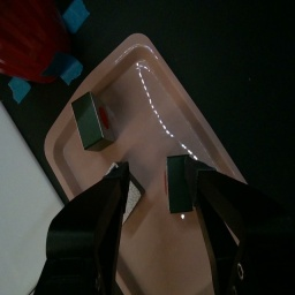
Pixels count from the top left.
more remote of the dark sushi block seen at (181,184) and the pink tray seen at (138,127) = the pink tray
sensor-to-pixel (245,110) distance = 186 mm
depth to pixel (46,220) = 196 mm
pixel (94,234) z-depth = 71 mm
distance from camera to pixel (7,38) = 132 mm
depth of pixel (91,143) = 164 mm
